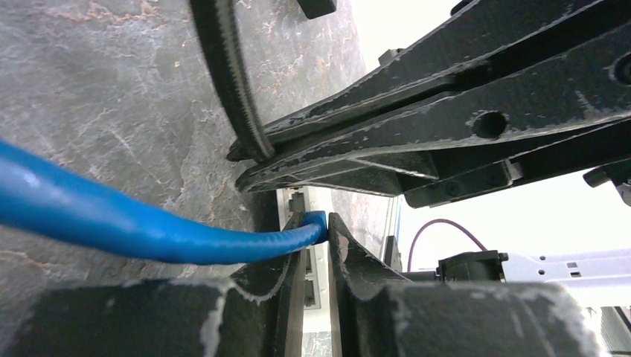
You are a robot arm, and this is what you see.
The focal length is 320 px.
**Question:** Give me the depth of the point at (257,43).
**Answer:** 212 millimetres

**Question:** Give me the depth of the point at (306,129).
**Answer:** 104 millimetres

**Question:** Give me the depth of the point at (97,56).
**Answer:** 106 millimetres

**Question:** Give me the depth of the point at (324,118).
**Answer:** 102 millimetres

**Question:** Give me the depth of the point at (21,296).
**Answer:** 79 millimetres

**Question:** Give me the depth of the point at (444,248).
**Answer:** 745 millimetres

**Question:** Let me know the depth of the point at (53,134).
**Answer:** 91 millimetres

**Question:** Give the 3D distance separating the point at (324,118) and the point at (97,56).
**Answer:** 79 millimetres

